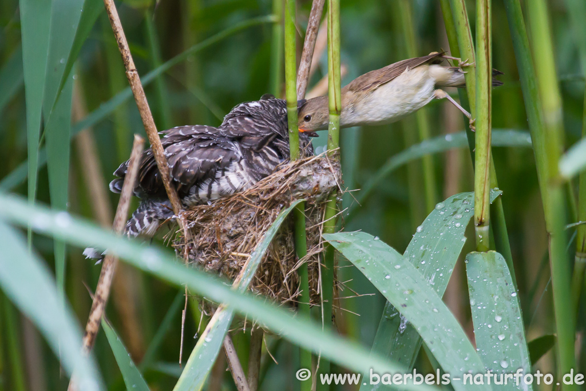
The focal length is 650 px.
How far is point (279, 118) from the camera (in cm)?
51.1
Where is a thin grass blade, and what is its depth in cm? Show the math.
Pixel: (436, 148)
Edges: (344, 218), (527, 132)
Size in pixels = sqrt((527 - 344)^2 + (218 - 132)^2) = 202 px
Physical size: about 14.2 cm
Distance = focal length * physical size / size in pixels = 650 * 14.2 / 202 = 45.7 cm
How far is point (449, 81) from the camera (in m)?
0.46
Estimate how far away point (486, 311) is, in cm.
31.2
